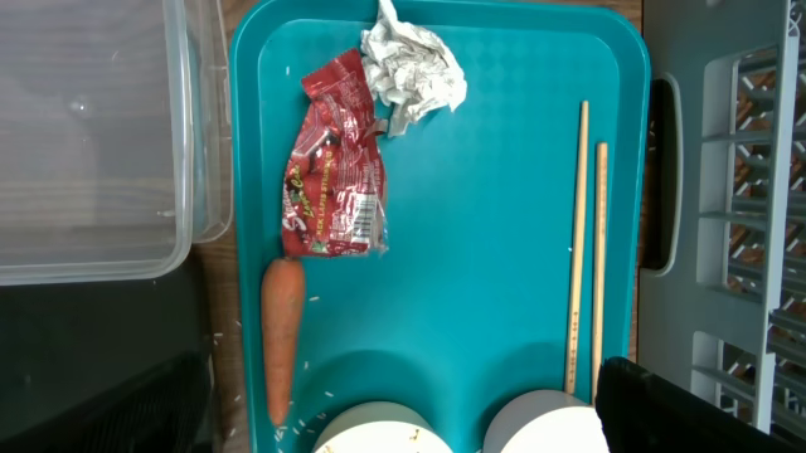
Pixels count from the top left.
* **the carrot seen at <283, 278> separation from fingertips:** 19.9 centimetres.
* **lateral move to align with the chopstick seen at <572, 347>:** 14.2 centimetres to the right.
* **the snack wrapper seen at <334, 181> left-right offset from the jaws:** 4.7 centimetres to the left.
* **approach-axis distance from the fingertips to the chopstick seen at <572, 347>:** 19.4 centimetres.
